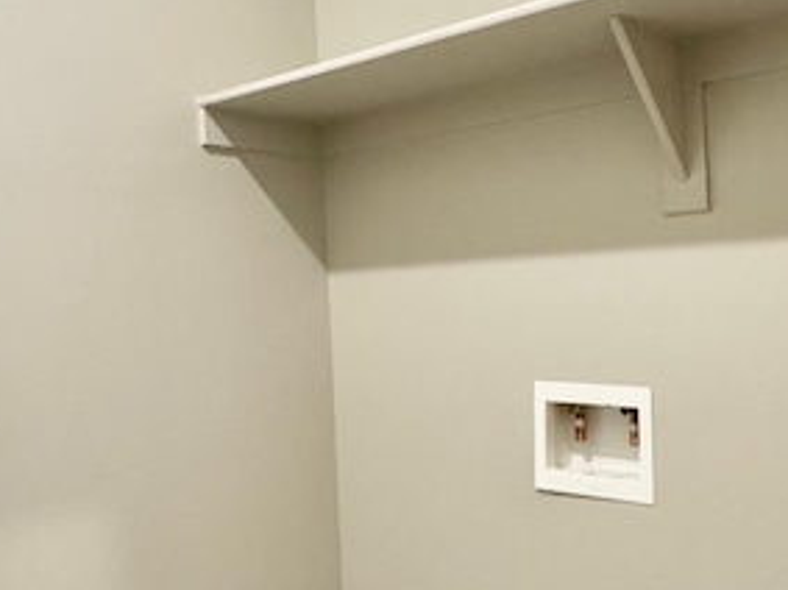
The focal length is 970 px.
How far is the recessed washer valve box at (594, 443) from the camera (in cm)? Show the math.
Edge pixels: (591, 385), (591, 500)
Actual size ≈ 22.5 cm
Apparent size = 500 - 385 = 115 px
Depth = focal length * actual size / apparent size = 970 * 22.5 / 115 = 189.8 cm
